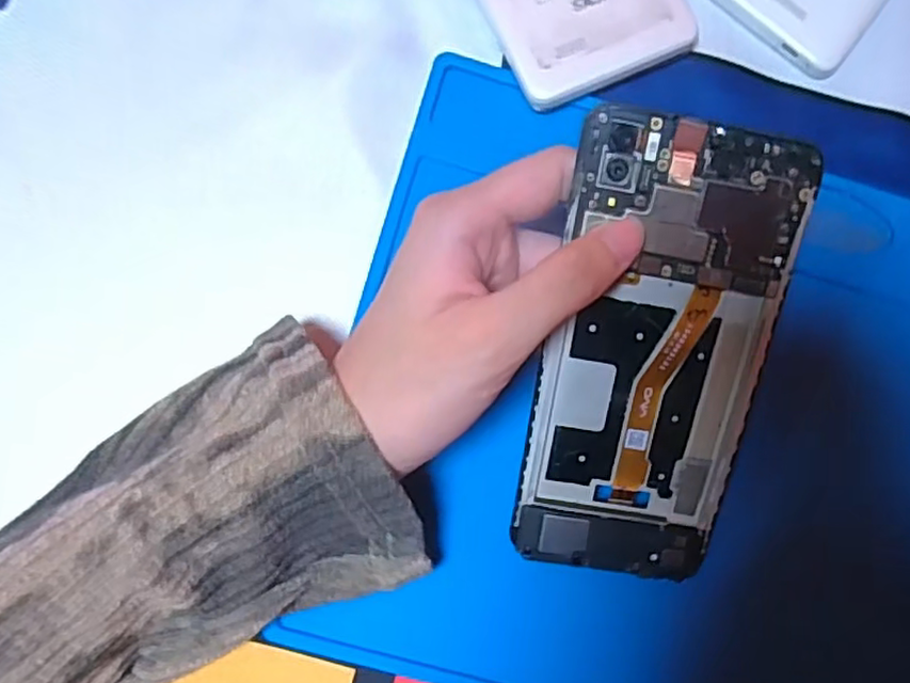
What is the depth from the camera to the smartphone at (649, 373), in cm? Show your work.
Edges: (710, 121), (625, 574)
Physical size across the view: about 15.0 cm
Size in the image = sqrt((710 - 625)^2 + (574 - 121)^2) = 461 px
Focal length: about 700 px
Depth = focal length * physical size / size in the image = 700 * 15.0 / 461 = 22.8 cm
